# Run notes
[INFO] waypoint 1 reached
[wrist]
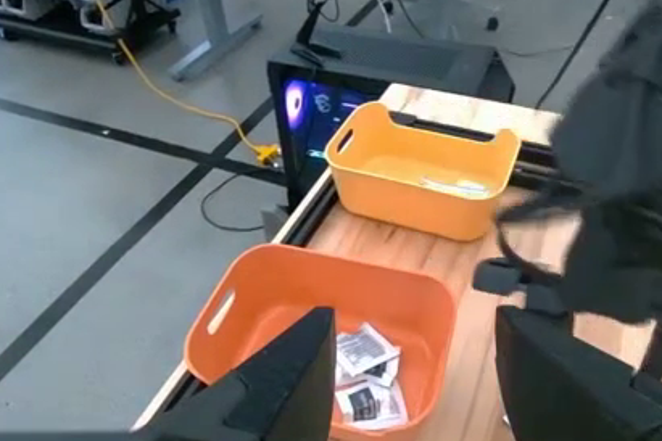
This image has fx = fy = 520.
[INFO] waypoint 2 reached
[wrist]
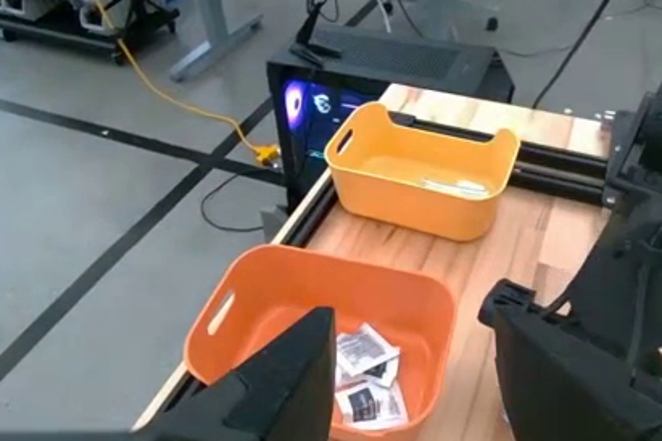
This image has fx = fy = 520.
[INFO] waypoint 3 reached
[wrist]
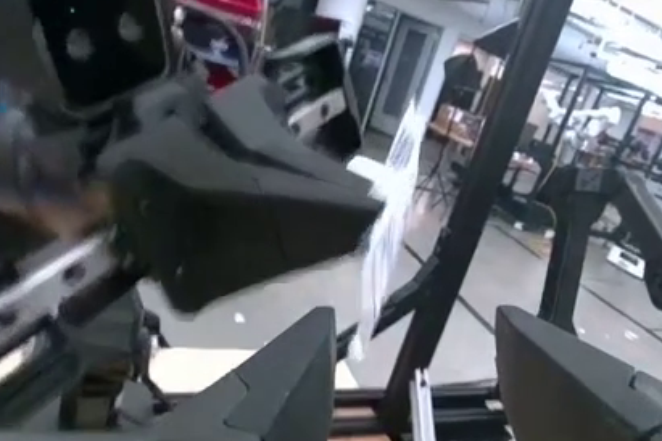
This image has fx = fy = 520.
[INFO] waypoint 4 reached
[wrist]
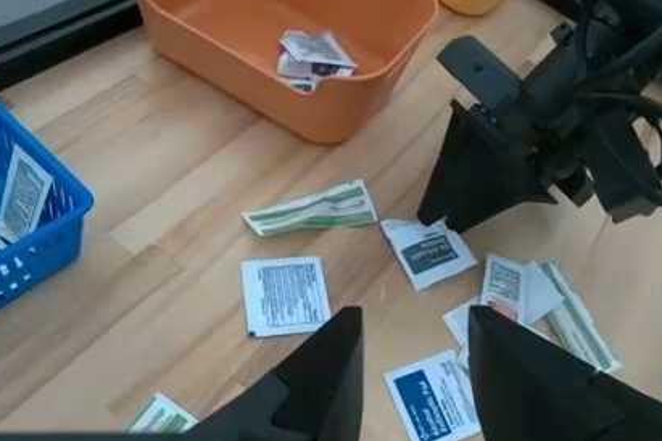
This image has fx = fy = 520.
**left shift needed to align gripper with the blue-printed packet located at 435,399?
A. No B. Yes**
A.

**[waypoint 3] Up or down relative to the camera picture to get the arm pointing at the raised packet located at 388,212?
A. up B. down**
A.

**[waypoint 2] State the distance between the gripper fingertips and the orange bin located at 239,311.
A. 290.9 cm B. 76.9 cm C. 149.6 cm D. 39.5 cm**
D.

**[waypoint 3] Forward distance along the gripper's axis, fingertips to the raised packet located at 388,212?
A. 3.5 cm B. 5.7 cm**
A.

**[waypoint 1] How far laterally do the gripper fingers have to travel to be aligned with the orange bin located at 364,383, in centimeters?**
left 1.7 cm

